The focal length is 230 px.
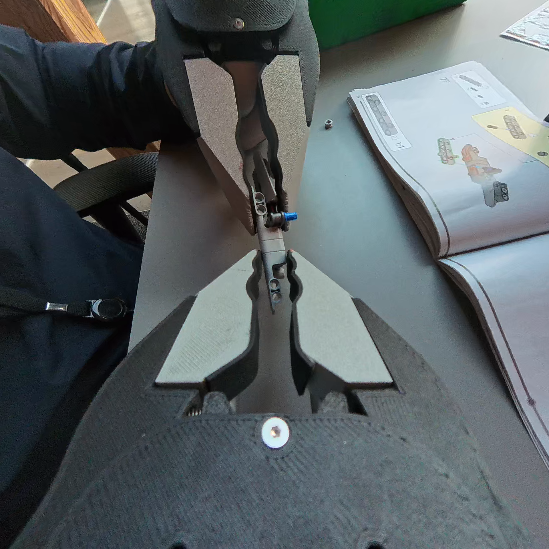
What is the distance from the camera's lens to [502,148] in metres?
0.175

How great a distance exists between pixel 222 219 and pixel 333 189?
0.102 m

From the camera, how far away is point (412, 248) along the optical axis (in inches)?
6.63

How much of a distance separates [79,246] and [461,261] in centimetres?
35.4

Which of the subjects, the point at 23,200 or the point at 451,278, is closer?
the point at 451,278

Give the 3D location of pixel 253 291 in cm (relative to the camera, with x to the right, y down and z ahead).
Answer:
(-1.0, 0.8, 10.6)

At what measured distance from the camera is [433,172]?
17.3 cm

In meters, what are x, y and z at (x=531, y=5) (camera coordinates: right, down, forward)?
(0.279, -0.293, 0.250)

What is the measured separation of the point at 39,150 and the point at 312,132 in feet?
1.052

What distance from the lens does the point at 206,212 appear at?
21.6cm

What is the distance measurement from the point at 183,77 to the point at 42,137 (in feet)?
0.839

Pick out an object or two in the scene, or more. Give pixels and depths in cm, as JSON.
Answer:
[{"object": "blue pin", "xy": [289, 216], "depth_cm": 14.4}, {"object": "green box", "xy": [371, 21], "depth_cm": 26.7}, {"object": "assembly", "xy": [272, 246], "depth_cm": 14.2}]

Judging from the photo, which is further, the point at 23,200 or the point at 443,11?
the point at 443,11

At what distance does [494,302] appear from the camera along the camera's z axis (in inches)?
5.15

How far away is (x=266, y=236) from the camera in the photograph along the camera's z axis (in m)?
0.143

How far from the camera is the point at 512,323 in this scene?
128 millimetres

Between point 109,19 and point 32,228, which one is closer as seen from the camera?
point 32,228

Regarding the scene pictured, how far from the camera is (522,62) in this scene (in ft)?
0.723
